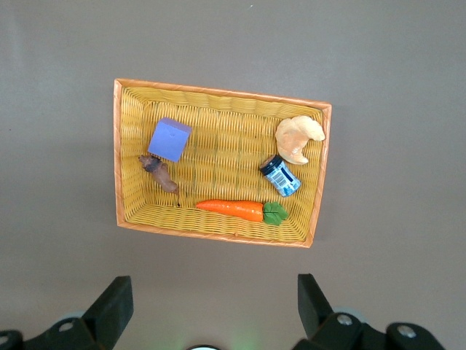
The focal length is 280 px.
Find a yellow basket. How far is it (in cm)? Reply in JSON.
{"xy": [234, 124], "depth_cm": 56.9}
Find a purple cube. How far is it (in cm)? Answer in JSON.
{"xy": [170, 136], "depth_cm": 51.5}
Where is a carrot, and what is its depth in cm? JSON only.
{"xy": [246, 209], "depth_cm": 58.0}
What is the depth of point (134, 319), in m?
0.673
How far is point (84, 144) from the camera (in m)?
0.587
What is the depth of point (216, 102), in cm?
52.6
